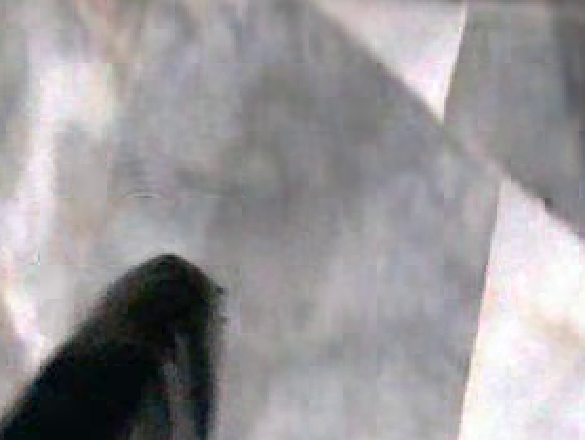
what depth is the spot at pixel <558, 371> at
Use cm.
68 centimetres
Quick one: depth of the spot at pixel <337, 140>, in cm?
69 centimetres
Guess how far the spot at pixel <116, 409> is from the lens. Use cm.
7 centimetres
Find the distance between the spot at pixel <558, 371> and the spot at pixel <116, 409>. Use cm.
66 centimetres
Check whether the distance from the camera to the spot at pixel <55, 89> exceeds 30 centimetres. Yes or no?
yes
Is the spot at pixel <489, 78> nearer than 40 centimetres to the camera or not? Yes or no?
no
